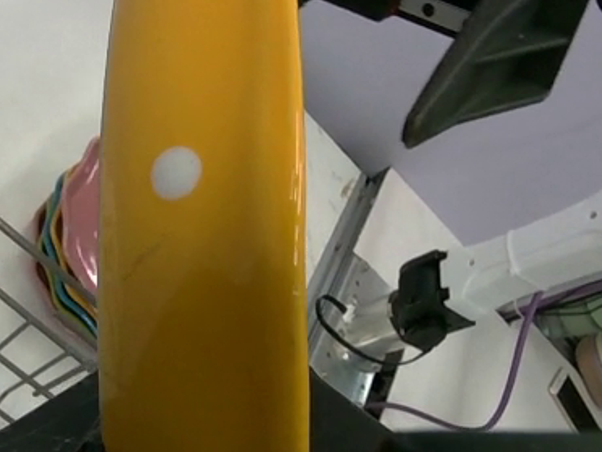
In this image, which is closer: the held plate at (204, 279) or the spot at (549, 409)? The held plate at (204, 279).
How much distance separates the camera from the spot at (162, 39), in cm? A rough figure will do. 8 centimeters.
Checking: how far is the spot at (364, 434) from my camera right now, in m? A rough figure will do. 0.08 meters.
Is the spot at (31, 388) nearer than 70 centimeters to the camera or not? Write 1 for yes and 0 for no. 1
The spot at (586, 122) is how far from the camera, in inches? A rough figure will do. 34 inches.
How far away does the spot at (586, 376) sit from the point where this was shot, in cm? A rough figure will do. 108 centimeters.
